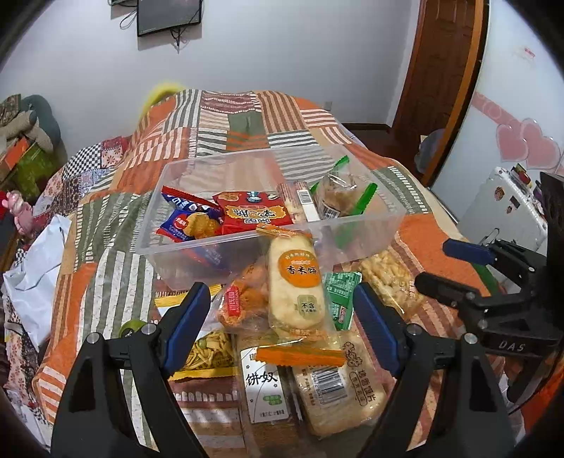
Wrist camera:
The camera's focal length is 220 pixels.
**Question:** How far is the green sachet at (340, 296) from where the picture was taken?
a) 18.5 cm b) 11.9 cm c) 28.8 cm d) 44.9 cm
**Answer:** a)

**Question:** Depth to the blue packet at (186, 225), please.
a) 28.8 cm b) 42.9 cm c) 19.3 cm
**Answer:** c)

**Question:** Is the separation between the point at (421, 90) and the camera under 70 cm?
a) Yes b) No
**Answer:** b)

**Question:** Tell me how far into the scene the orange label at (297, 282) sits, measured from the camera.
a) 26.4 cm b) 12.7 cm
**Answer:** b)

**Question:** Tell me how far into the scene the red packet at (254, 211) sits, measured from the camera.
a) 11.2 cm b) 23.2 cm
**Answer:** b)

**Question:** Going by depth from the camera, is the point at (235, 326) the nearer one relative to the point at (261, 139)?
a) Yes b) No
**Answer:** a)

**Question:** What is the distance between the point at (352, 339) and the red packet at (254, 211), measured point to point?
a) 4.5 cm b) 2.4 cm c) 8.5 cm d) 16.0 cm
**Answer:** d)

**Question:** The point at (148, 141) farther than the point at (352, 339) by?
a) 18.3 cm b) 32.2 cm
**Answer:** b)

